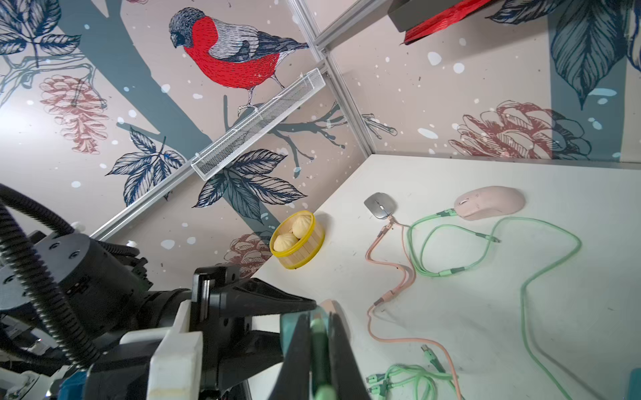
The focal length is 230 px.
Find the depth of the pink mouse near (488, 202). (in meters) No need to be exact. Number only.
0.42

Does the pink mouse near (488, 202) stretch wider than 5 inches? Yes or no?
no

